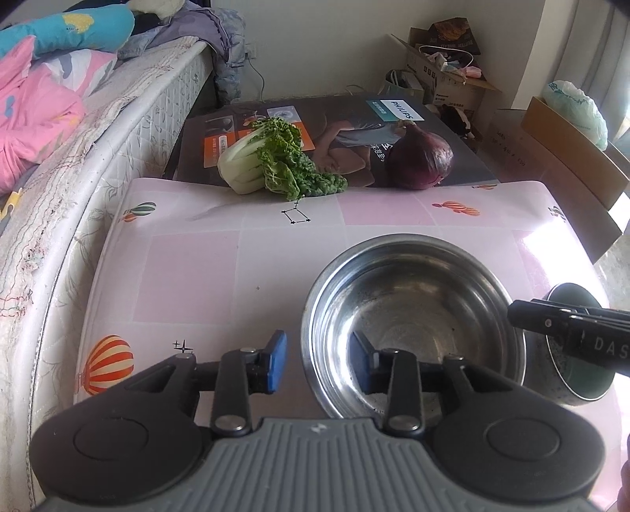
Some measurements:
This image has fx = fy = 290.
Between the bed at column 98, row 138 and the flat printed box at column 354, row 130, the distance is 47.0 centimeters.
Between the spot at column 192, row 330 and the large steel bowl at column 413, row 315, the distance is 18.8 centimeters.
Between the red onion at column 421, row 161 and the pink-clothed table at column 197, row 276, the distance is 31.1 centimeters.
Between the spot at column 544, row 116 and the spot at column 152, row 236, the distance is 97.4 centimeters.
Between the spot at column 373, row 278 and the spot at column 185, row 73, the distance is 98.7 centimeters.
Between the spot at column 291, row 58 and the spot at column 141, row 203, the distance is 137.7 centimeters.
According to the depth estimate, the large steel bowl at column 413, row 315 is 23.5 centimeters from the camera.
